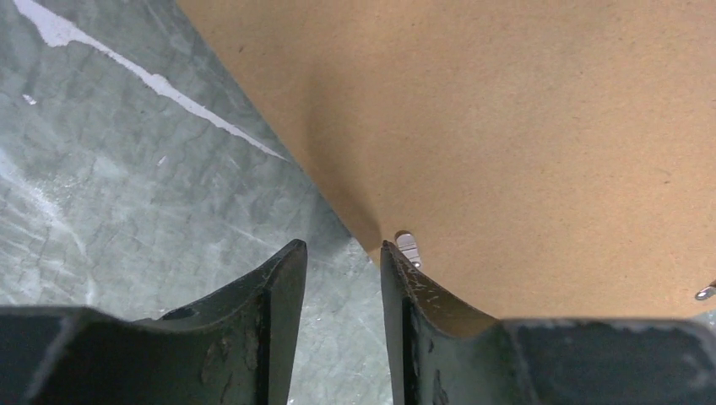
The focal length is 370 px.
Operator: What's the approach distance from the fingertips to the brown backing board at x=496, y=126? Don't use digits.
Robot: Four centimetres.
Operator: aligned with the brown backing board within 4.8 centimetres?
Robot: No.
